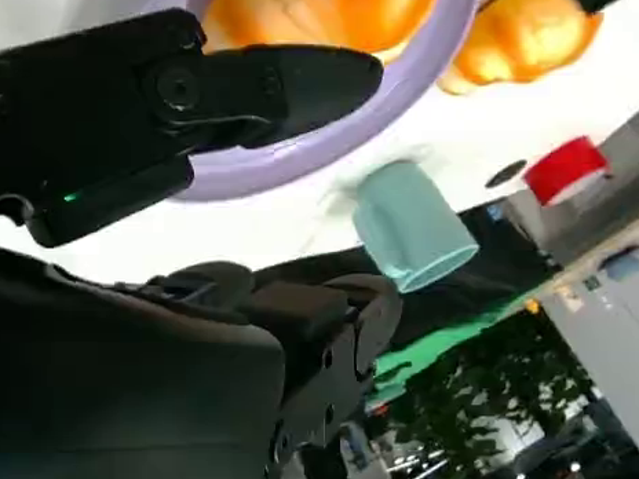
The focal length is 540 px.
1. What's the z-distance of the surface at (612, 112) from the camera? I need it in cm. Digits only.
66.4
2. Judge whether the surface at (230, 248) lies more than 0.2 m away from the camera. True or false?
true
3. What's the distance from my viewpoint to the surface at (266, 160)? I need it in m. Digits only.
0.330
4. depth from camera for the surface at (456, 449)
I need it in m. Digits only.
3.887
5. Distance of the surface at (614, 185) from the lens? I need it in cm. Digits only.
190.9
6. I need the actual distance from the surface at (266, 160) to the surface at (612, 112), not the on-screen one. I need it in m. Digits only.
0.524
